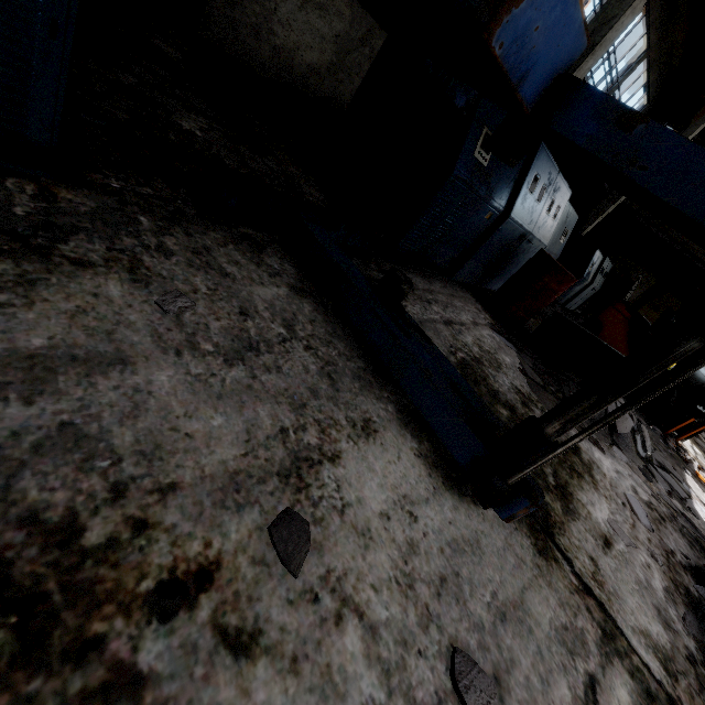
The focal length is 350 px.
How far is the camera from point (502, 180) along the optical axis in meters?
4.05

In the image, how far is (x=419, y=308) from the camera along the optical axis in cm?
338

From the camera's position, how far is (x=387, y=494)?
156 cm

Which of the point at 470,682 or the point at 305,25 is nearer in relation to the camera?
the point at 470,682

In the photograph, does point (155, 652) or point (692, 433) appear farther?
point (692, 433)

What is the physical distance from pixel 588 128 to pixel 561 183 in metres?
4.67

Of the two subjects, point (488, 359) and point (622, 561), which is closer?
point (622, 561)

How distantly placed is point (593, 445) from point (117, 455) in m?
4.28

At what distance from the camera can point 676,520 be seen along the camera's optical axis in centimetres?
373

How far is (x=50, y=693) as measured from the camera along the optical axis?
69cm

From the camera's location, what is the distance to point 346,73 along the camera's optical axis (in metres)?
7.70

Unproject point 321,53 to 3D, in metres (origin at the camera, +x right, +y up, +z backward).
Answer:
(-0.63, 6.04, -7.12)

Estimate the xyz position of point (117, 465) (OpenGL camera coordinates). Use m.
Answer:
(-0.68, -0.33, -1.02)

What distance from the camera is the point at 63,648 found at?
2.42ft

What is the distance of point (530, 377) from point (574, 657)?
9.47 ft

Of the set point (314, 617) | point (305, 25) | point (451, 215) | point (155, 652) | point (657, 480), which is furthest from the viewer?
point (305, 25)

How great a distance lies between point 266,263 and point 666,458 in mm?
6693

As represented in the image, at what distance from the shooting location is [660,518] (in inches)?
137

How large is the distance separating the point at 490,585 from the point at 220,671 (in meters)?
1.20

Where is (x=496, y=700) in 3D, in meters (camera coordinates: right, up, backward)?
(0.49, -1.18, -1.20)

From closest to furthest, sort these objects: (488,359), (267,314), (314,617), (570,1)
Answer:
(314,617) → (570,1) → (267,314) → (488,359)

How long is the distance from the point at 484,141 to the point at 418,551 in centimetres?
358

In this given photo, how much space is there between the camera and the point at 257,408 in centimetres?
145
